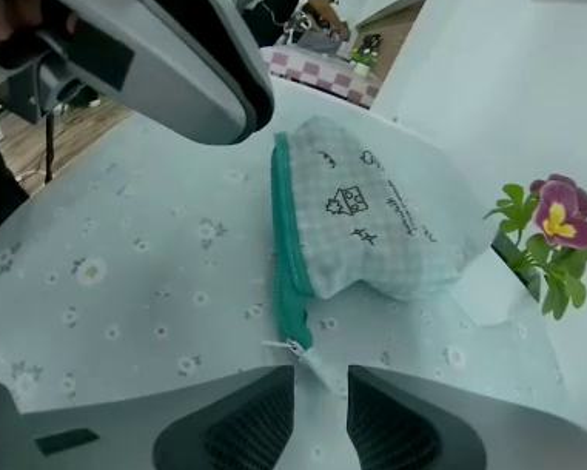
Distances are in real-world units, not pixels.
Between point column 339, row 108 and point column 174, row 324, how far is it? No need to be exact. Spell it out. Fifty-six centimetres.
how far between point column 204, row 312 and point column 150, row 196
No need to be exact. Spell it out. Twelve centimetres.
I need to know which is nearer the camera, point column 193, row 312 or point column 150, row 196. Point column 193, row 312.
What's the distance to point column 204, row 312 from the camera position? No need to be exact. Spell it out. Fourteen centimetres.
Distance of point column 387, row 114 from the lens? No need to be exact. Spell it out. Seventy-five centimetres.
